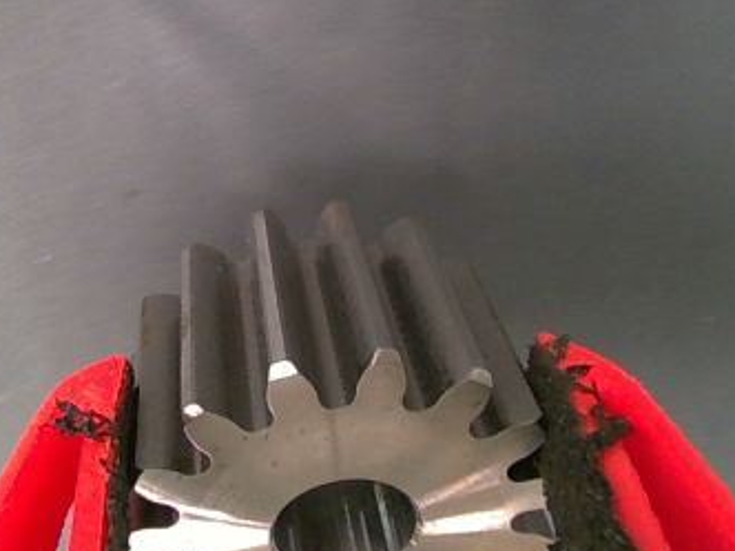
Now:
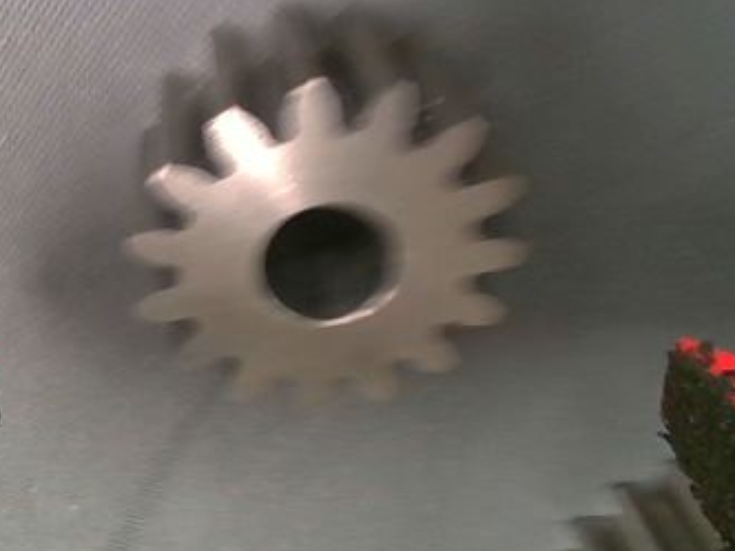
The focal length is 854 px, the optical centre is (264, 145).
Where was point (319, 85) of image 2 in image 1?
moved
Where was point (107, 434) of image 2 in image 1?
out of view
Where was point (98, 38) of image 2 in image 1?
out of view
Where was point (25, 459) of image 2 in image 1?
out of view
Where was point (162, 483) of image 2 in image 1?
out of view
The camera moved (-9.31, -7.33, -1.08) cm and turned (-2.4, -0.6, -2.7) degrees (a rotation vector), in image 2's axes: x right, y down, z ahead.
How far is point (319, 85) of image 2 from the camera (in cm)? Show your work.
In image 1: it moved, so can't triangulate
Depth by eye ~ 7.8 cm
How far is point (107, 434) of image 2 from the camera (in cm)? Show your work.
In image 1: out of view, so can't triangulate
Depth by eye ~ 13.1 cm
